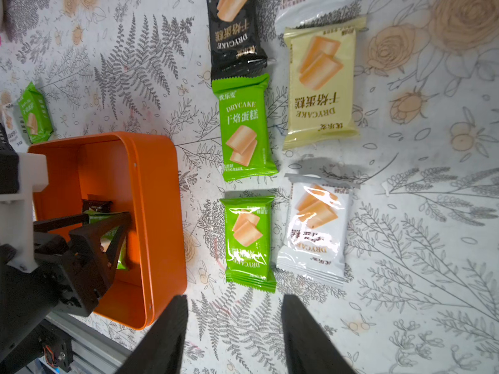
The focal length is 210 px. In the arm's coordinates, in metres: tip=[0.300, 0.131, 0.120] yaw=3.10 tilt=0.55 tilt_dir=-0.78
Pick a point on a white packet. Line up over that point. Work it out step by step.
White packet: at (311, 252)
Where the gripper would land: (284, 235)
Offset right in the picture ≈ 0.024 m
Offset up in the picture ≈ -0.007 m
Picture right, in the arm's axes = (cos(yaw), sin(yaw)) = (cos(3.10), sin(3.10)) = (-0.999, 0.042)
Picture up, in the arm's axes = (-sin(yaw), cos(yaw)) = (-0.042, -0.999)
Move = offset right × picture right + offset up × picture up = 0.024 × (-0.999, 0.042) + (-0.007) × (-0.042, -0.999) = (-0.024, 0.008) m
Target = tip + move = (0.300, 0.131) + (-0.024, 0.008) = (0.276, 0.139) m
Length of the move = √((-0.024)² + 0.008²) = 0.025 m
Already lined up (within 0.02 m)? 0.025 ≥ 0.02, so no
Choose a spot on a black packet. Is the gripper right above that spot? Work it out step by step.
Black packet: at (238, 56)
Where the gripper would land: (284, 235)
Offset right in the picture ≈ -0.037 m
Offset up in the picture ≈ 0.142 m
Picture right, in the arm's axes = (cos(yaw), sin(yaw)) = (cos(3.10), sin(3.10)) = (-0.999, 0.042)
Picture up, in the arm's axes = (-sin(yaw), cos(yaw)) = (-0.042, -0.999)
Move = offset right × picture right + offset up × picture up = -0.037 × (-0.999, 0.042) + 0.142 × (-0.042, -0.999) = (0.031, -0.143) m
Target = tip + move = (0.300, 0.131) + (0.031, -0.143) = (0.331, -0.012) m
Length of the move = √(0.031² + (-0.143)²) = 0.146 m
Lined up (within 0.02 m)? 0.146 ≥ 0.02, so no
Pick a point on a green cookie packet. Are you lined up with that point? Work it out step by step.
Green cookie packet: at (32, 104)
Where the gripper would land: (284, 235)
Offset right in the picture ≈ -0.376 m
Offset up in the picture ≈ 0.141 m
Picture right, in the arm's axes = (cos(yaw), sin(yaw)) = (cos(3.10), sin(3.10)) = (-0.999, 0.042)
Picture up, in the arm's axes = (-sin(yaw), cos(yaw)) = (-0.042, -0.999)
Move = offset right × picture right + offset up × picture up = -0.376 × (-0.999, 0.042) + 0.141 × (-0.042, -0.999) = (0.370, -0.157) m
Target = tip + move = (0.300, 0.131) + (0.370, -0.157) = (0.670, -0.026) m
Length of the move = √(0.370² + (-0.157)²) = 0.402 m
Lined up (within 0.02 m)? 0.402 ≥ 0.02, so no
